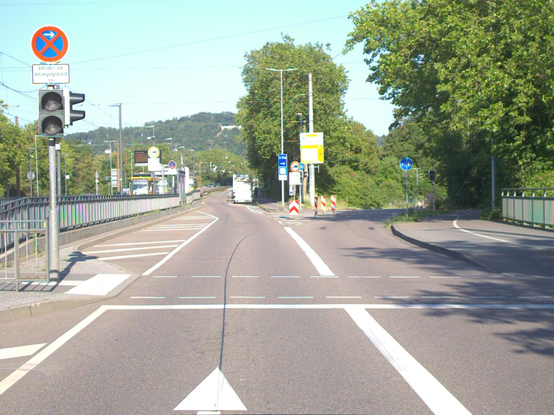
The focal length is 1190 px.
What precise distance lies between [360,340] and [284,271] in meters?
10.0

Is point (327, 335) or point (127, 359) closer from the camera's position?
point (127, 359)

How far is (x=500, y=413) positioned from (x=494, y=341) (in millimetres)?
4038

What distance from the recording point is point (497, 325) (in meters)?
13.6

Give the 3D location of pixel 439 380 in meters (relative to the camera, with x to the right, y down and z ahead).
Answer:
(1.32, 1.39, 9.64)

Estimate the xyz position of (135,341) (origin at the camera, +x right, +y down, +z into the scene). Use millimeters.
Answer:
(-1442, 1360, 12102)

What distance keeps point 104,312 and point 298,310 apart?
247 cm

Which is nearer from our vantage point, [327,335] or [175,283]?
[327,335]

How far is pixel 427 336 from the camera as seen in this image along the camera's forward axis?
41.4 ft

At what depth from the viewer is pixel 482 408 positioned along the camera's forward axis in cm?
837

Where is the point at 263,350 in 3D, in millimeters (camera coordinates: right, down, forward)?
(-130, 1368, 11393)

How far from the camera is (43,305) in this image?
14.5 meters

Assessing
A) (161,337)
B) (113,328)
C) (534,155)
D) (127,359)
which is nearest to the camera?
(127,359)

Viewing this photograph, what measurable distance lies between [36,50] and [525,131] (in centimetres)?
3101

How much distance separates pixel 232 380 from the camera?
9629 mm

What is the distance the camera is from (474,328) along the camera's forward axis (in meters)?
13.4

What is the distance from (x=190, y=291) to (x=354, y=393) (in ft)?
30.6

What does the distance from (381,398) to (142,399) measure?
1761 millimetres

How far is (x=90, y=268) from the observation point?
21851 mm

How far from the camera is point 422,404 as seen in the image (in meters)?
8.59

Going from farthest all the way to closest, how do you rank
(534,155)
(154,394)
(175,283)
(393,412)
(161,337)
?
(534,155) → (175,283) → (161,337) → (154,394) → (393,412)

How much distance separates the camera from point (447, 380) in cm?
964
